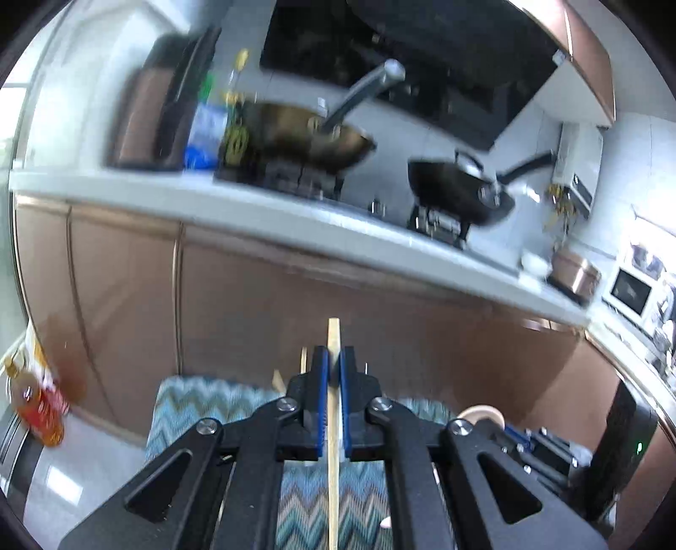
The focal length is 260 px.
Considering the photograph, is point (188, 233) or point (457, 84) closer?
point (188, 233)

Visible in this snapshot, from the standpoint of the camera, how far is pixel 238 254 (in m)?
0.34

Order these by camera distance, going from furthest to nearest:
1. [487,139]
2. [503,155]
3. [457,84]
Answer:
1. [503,155]
2. [487,139]
3. [457,84]

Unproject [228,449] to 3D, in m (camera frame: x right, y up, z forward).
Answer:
(-0.032, -0.049, 0.062)

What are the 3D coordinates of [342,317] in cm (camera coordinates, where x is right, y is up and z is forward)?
(1.2, -5.0, 40.2)

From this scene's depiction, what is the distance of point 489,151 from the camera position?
0.85 meters

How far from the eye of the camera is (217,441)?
61 mm

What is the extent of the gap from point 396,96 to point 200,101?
626mm

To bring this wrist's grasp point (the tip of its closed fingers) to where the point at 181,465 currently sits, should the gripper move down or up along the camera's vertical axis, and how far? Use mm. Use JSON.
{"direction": "down", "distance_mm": 18}

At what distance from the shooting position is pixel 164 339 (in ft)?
1.25

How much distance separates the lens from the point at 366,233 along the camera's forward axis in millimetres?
341

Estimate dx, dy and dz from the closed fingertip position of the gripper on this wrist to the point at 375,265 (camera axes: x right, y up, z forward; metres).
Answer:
(0.058, 0.062, 0.237)

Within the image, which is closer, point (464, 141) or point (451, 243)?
point (451, 243)

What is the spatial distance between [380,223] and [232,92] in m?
0.53

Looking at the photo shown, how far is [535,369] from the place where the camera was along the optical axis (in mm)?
604

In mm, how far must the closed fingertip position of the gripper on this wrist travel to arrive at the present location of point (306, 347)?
300

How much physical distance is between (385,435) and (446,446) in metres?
0.02

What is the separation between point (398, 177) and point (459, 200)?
39.2 centimetres

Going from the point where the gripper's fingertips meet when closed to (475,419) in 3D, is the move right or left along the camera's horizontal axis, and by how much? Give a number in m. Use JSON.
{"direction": "right", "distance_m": 0.118}

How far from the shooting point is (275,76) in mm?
653

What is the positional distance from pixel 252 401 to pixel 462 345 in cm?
42.0

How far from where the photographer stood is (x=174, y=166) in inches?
13.54

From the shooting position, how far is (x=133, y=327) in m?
0.36

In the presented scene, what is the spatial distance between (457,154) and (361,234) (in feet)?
1.56

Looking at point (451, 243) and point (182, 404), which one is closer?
point (182, 404)

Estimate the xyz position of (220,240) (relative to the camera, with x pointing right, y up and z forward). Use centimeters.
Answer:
(-15.4, 6.0, 32.3)

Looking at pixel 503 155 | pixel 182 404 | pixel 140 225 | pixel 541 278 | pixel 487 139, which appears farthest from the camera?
pixel 541 278
